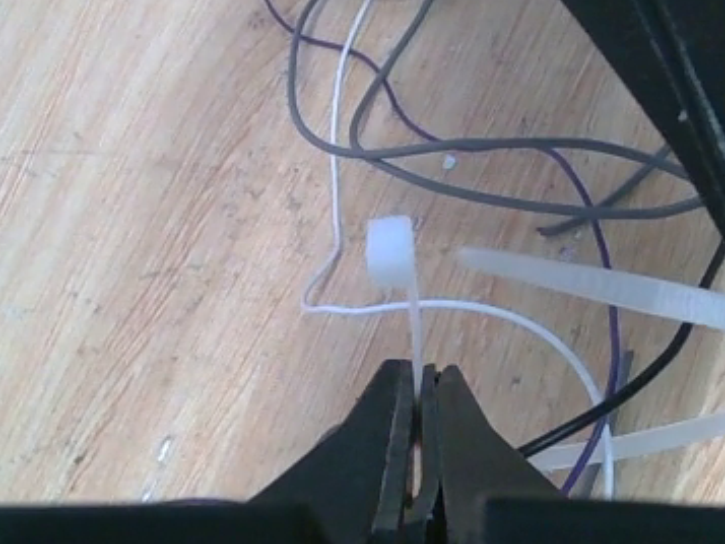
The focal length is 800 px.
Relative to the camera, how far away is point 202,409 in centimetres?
28.1

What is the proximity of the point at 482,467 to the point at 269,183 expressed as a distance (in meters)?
0.225

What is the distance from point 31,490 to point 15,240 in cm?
11.8

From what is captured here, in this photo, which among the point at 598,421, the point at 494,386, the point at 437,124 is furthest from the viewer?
the point at 437,124

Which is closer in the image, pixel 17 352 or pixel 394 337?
pixel 394 337

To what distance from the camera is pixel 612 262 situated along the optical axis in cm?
22.3

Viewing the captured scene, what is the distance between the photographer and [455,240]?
0.830 ft

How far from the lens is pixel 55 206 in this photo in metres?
0.363

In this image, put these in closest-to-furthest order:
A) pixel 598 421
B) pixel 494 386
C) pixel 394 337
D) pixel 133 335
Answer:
pixel 598 421 < pixel 494 386 < pixel 394 337 < pixel 133 335

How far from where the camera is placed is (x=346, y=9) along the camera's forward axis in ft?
1.033

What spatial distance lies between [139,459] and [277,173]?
0.379ft

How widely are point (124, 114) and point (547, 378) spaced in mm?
233

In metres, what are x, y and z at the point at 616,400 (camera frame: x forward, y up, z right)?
(0.205, -0.034, 0.067)

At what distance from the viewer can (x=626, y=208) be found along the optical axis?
8.94 inches

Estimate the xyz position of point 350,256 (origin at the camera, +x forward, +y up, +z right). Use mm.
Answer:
(272, 5, -4)

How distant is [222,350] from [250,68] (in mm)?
120

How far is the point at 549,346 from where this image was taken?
22.4cm

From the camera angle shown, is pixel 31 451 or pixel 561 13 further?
pixel 31 451

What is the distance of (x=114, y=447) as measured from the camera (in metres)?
0.295

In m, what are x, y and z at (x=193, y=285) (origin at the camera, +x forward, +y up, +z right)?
(0.304, -0.005, -0.063)

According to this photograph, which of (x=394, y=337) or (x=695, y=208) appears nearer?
(x=695, y=208)

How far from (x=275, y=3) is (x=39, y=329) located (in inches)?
6.62

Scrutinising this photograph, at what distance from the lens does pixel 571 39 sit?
0.843ft
